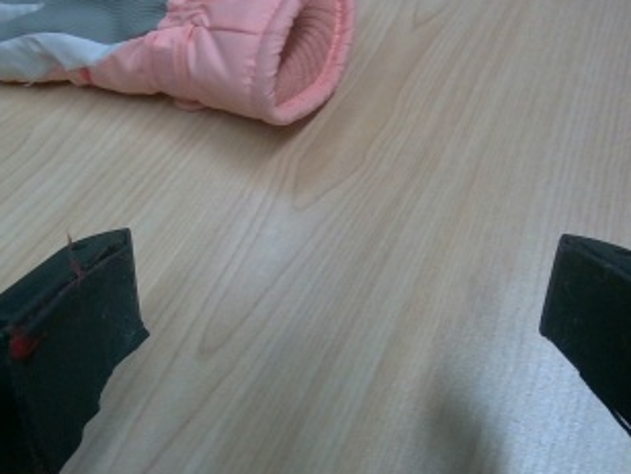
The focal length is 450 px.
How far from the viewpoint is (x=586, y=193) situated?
158 millimetres

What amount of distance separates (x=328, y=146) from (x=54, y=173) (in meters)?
0.113

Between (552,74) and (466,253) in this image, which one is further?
(552,74)

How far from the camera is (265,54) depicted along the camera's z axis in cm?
15.5

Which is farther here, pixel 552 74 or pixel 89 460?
pixel 552 74

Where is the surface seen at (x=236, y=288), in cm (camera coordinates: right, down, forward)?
(-2.6, 1.6, 14.3)

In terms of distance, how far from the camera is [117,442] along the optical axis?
0.383 feet

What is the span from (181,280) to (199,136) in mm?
70

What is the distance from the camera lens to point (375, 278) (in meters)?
0.143

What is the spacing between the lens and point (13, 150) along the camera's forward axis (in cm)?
18.8

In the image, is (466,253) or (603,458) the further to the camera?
(466,253)

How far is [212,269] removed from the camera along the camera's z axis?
14.7 cm

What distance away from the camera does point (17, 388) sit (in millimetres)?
59

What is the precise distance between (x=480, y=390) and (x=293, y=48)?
0.144 m

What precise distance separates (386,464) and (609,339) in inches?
2.43

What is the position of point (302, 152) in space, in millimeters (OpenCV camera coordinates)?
(-5, -33, 177)

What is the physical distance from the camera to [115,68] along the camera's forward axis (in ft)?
0.605

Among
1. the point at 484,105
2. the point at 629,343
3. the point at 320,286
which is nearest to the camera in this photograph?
the point at 629,343

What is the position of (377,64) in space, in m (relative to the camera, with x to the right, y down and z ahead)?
(0.029, -0.080, 0.208)

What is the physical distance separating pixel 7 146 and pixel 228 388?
0.501 feet

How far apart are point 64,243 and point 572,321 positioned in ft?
0.516

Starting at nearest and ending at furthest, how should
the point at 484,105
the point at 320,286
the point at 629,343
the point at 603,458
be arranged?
the point at 629,343, the point at 603,458, the point at 320,286, the point at 484,105

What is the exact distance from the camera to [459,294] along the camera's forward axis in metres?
0.138
